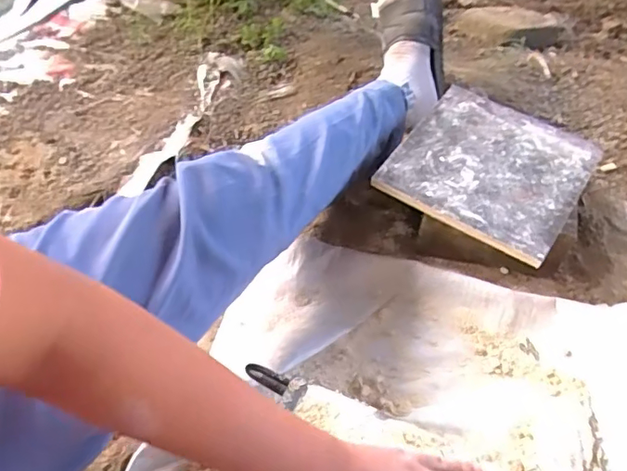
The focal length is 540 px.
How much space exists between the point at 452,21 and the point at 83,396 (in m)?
1.55

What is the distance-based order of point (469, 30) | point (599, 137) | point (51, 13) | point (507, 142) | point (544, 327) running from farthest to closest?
point (469, 30), point (51, 13), point (599, 137), point (507, 142), point (544, 327)

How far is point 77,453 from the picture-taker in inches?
16.28

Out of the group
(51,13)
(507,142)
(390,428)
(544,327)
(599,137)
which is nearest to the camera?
(390,428)

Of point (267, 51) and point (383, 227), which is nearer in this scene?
point (383, 227)

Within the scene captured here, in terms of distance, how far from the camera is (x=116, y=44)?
42.43 inches

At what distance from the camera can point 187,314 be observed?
0.51 meters

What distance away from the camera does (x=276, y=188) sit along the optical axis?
24.63 inches

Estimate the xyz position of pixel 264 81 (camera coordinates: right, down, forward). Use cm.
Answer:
(-9.3, -29.4, 102.5)

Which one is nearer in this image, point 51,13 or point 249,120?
point 249,120

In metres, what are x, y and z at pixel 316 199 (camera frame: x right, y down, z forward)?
(0.004, -0.047, 0.704)

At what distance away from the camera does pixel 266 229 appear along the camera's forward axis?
0.59m

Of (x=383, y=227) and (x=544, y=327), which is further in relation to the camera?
(x=383, y=227)

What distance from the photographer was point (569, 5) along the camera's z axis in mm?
1736

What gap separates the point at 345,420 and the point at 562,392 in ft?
1.03

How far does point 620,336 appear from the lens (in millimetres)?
693

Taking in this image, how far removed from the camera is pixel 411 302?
0.76m

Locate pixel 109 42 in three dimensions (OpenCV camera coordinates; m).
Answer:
(-0.405, -0.385, 1.071)

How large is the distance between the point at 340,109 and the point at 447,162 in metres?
0.17

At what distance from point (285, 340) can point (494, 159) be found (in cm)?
39.7

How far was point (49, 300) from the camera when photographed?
0.964 feet

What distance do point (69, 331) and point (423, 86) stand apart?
73.3 centimetres

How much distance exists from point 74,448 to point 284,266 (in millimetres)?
418
